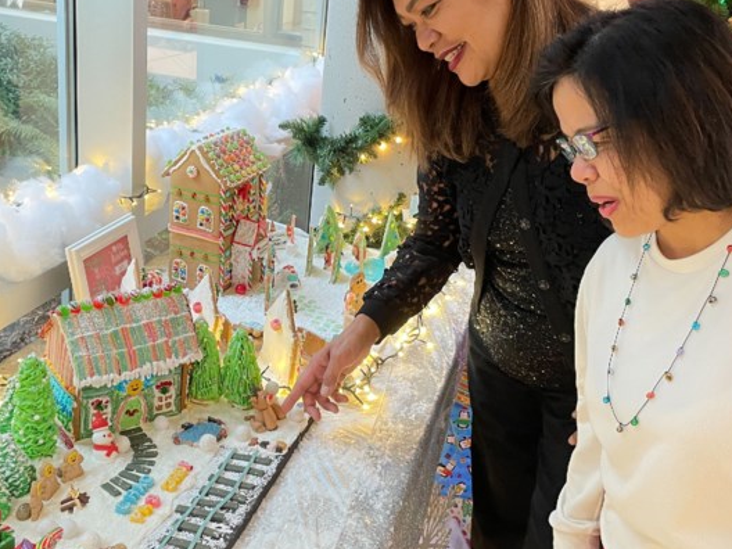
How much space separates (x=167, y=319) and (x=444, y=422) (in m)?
0.73

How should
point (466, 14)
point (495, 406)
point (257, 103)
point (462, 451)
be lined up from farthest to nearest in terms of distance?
1. point (257, 103)
2. point (462, 451)
3. point (495, 406)
4. point (466, 14)

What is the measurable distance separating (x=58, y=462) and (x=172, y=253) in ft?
2.49

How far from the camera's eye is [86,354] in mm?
1370

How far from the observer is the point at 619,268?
3.52ft

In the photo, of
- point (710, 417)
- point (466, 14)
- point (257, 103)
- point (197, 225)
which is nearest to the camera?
point (710, 417)

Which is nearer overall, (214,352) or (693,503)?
(693,503)

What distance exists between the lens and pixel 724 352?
890mm

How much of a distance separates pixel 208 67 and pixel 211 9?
0.73 ft

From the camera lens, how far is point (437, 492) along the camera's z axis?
2072 millimetres

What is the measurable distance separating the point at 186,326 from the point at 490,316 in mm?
573

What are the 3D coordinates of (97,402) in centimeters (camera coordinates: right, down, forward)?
(-49, 23, 141)

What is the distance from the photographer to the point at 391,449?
153 centimetres

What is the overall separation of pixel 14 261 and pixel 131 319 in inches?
16.3

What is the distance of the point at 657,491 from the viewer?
3.15ft

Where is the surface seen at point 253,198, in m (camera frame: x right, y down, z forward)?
(-0.29, -0.20, 2.03)

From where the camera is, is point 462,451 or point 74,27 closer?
point 74,27

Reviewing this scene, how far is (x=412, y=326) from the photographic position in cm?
204

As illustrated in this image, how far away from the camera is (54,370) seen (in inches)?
56.6

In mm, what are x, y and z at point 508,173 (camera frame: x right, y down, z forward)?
(232, -166, 1317)

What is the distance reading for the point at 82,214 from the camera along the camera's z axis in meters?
1.90

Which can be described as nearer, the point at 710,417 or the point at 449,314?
the point at 710,417

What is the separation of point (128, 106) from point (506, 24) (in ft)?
3.71
